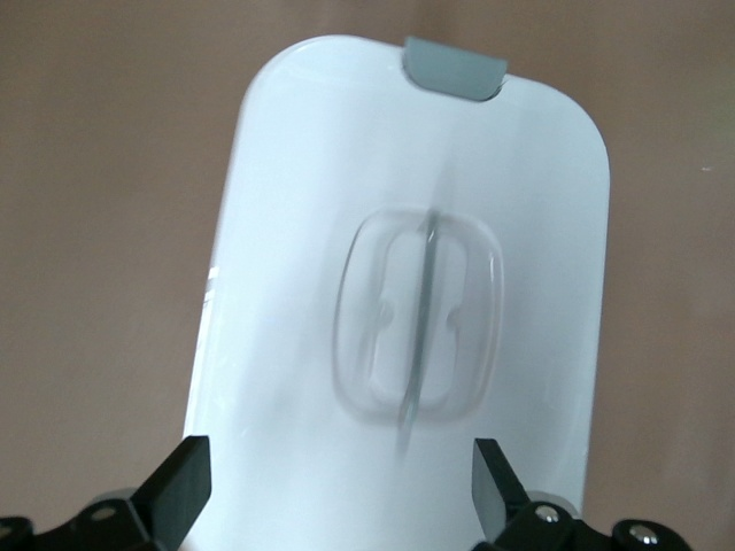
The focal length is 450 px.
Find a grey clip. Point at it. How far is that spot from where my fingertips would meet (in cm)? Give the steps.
Where the fingertips would meet: pixel (343, 448), depth ≈ 16.4 cm
Grey clip: pixel (438, 68), depth ≈ 29.4 cm
Forward = object depth - fingertip depth = 29.4 - 16.4 = 13.0 cm
Right of the fingertips ≈ 5.5 cm
Down from the fingertips ≈ -20.3 cm
Distance = √(forward² + right² + down²) = √(13.0² + 5.5² + (-20.3)²) = 24.7 cm
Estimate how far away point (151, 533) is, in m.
0.112
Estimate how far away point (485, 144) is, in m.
0.300
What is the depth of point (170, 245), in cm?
37.5
